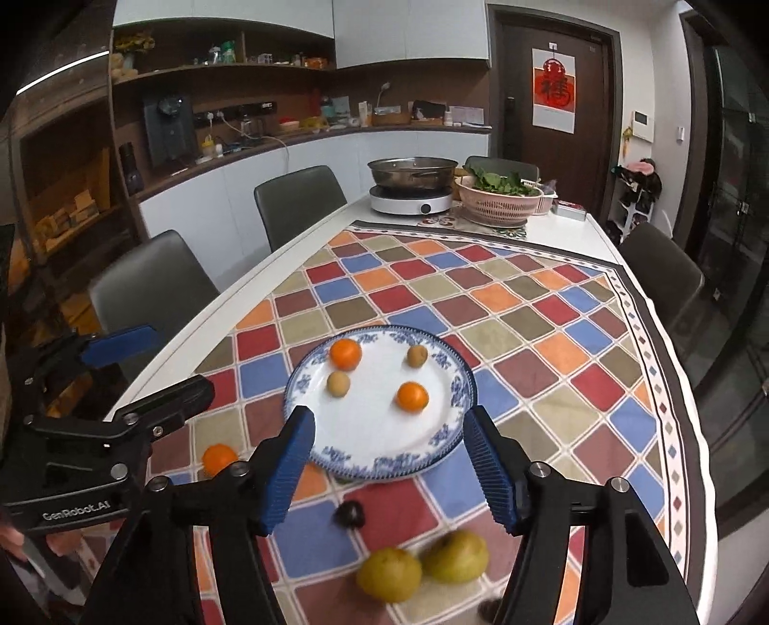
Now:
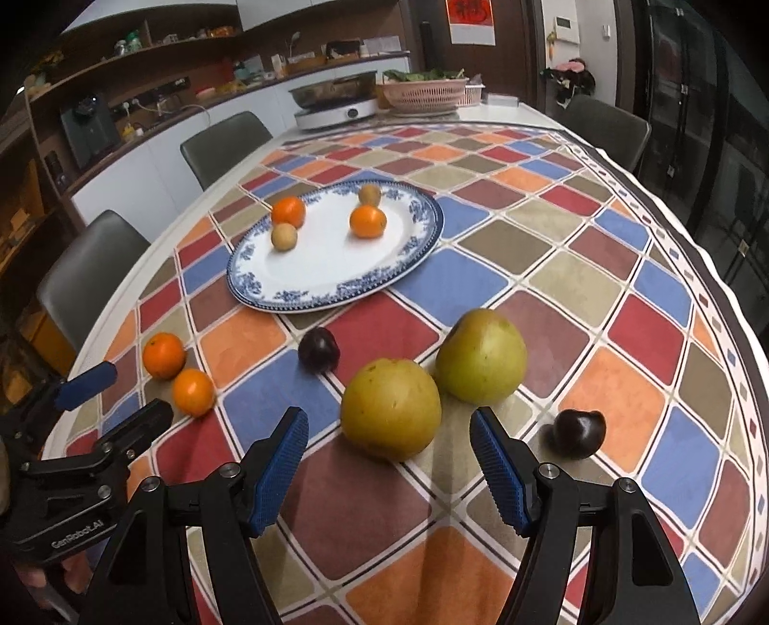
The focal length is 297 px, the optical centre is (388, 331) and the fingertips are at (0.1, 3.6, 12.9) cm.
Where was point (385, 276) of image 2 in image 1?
[413, 466]
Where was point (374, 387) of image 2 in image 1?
[381, 570]
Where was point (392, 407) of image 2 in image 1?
[390, 584]
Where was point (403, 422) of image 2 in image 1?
[394, 591]
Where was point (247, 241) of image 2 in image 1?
[304, 369]
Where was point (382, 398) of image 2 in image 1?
[386, 578]
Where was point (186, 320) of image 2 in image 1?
[241, 428]
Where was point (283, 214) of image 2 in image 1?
[341, 357]
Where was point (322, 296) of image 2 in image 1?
[361, 468]
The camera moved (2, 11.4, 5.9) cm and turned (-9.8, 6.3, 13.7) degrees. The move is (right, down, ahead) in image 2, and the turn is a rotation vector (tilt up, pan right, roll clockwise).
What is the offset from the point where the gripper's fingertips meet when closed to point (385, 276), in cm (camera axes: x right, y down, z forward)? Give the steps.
Match in image 1: (413, 466)
Lens distortion: too large to triangulate
Estimated depth ~ 21.5 cm
Right of the camera = (x - centre x) * depth / focal length = (385 - 388) * 21.5 / 297 = -0.2 cm
Down from the camera = (y - centre y) * depth / focal length = (276 - 331) * 21.5 / 297 = -4.0 cm
From the fingertips = (right, down, depth) - fingertips = (-0.2, -4.0, 21.5) - (0.1, 3.6, 12.9) = (-0.3, -7.6, 8.6) cm
Would closing now pinch that exact spot? no
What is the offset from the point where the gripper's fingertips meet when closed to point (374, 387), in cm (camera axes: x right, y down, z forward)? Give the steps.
Match in image 1: (381, 570)
Lens distortion: too large to triangulate
Estimated depth ~ 12.4 cm
Right of the camera = (x - centre x) * depth / focal length = (374 - 388) * 12.4 / 297 = -0.6 cm
Down from the camera = (y - centre y) * depth / focal length = (387 - 331) * 12.4 / 297 = 2.3 cm
From the fingertips = (right, down, depth) - fingertips = (-0.6, 2.3, 12.4) - (0.1, 3.6, 12.9) = (-0.7, -1.3, -0.5) cm
Would closing now pinch that exact spot? maybe
